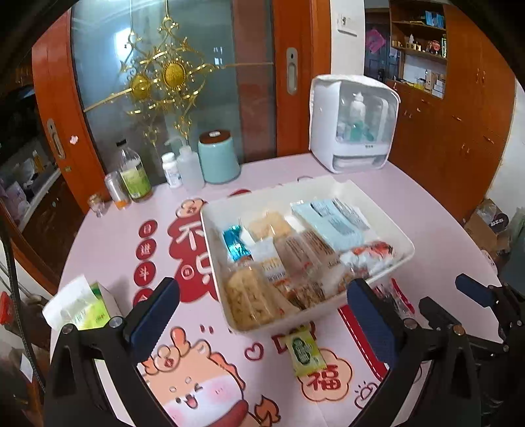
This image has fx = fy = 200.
Depth check: which is nearer the camera, the small green packet or the back stand bottles? Tell me briefly.
The closer one is the small green packet.
Not the length, the width: how wide is the teal canister? Answer in inches. Round it. Tell me briefly.
It's about 4 in across.
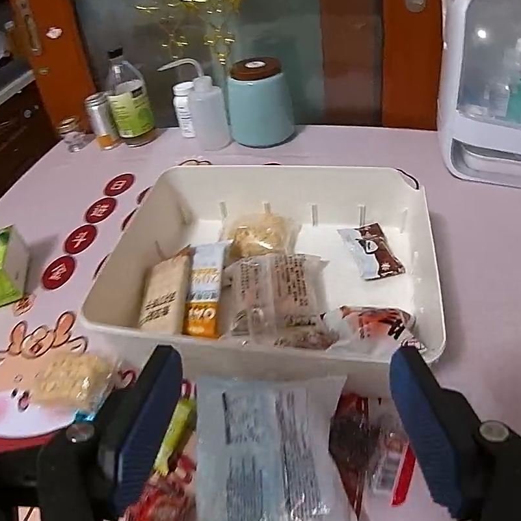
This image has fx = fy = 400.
Depth check: which is nearer the camera, the small dark packet or the white tray? Tell me briefly.
The closer one is the white tray.
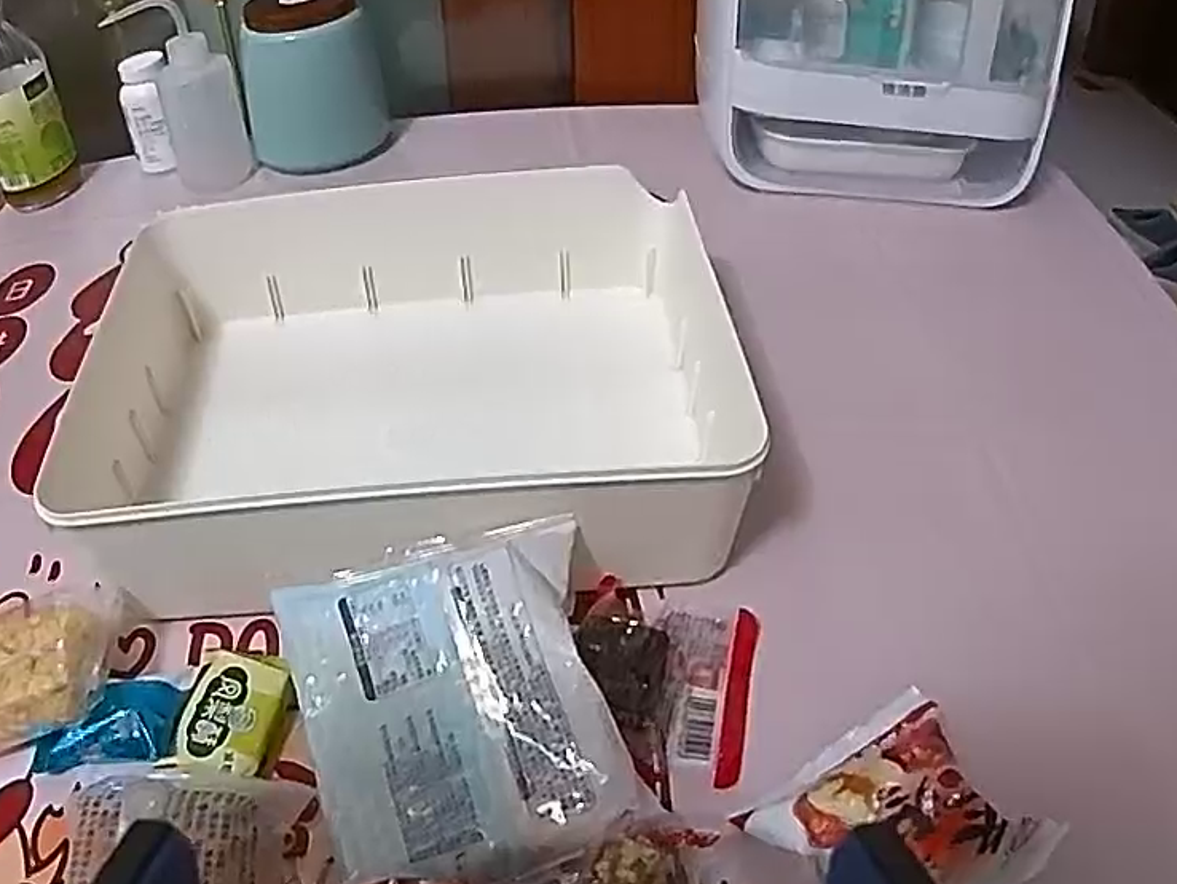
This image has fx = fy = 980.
Depth check: which is nearer the camera, the rice crisp bar or the white dispenser cabinet? Tell me briefly.
The closer one is the rice crisp bar.
